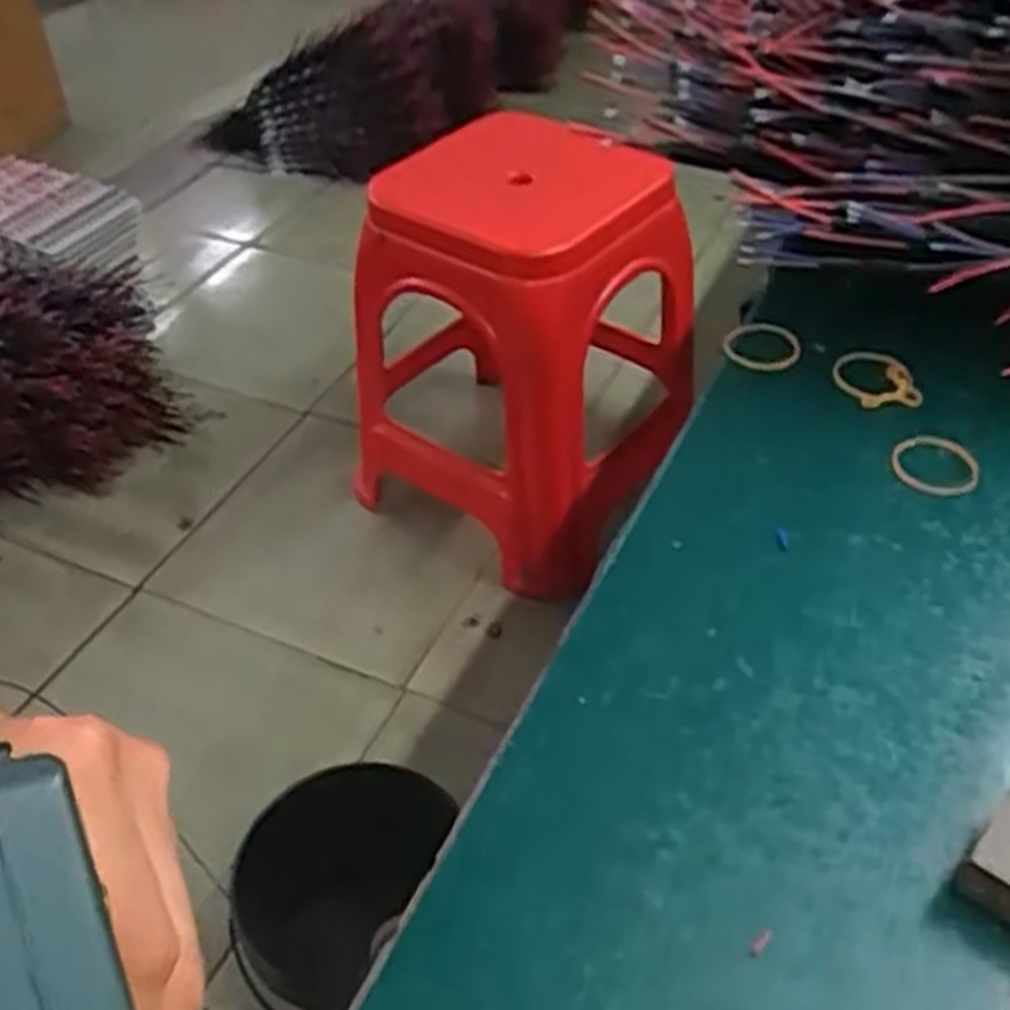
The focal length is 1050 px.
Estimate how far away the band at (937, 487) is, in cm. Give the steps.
Edges: (889, 458), (979, 474)
Physical size ≈ 3.7 cm
Apparent size = sqrt((979 - 889)^2 + (474 - 458)^2) = 91 px
Depth = focal length * physical size / apparent size = 1050 * 3.7 / 91 = 42.7 cm
